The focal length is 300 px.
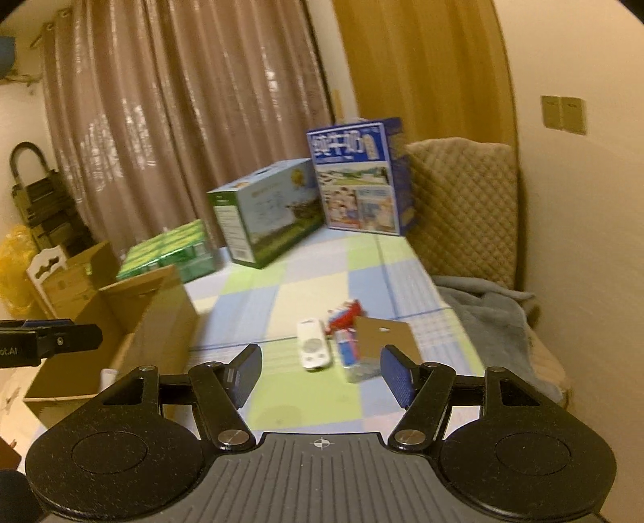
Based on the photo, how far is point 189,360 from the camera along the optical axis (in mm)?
483

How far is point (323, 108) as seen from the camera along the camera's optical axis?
4.567 ft

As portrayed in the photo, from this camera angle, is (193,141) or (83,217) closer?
(193,141)

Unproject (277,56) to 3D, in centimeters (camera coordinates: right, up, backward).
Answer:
(-23.7, 115.3, -124.0)

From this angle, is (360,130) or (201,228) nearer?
(360,130)

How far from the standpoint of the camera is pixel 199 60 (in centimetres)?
122.8

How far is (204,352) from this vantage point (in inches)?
19.45

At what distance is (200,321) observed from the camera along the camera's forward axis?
0.58m

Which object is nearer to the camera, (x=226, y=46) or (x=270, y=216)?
(x=270, y=216)

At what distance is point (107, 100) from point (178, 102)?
0.56 metres

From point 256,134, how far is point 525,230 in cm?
135.0

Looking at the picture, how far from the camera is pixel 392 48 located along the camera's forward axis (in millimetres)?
610

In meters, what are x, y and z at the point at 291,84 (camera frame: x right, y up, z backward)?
(-0.164, 1.028, -1.346)

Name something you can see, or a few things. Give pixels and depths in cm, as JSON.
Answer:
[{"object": "pack", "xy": [348, 350], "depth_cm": 39.0}, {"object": "toy", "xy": [345, 316], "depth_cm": 44.1}, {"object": "blue blanket", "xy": [495, 318], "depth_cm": 69.4}, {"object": "card", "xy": [384, 336], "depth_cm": 40.4}]

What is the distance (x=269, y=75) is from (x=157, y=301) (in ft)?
4.49

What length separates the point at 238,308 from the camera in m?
0.59

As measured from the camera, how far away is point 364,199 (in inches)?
28.06

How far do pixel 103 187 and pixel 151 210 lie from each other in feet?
1.36
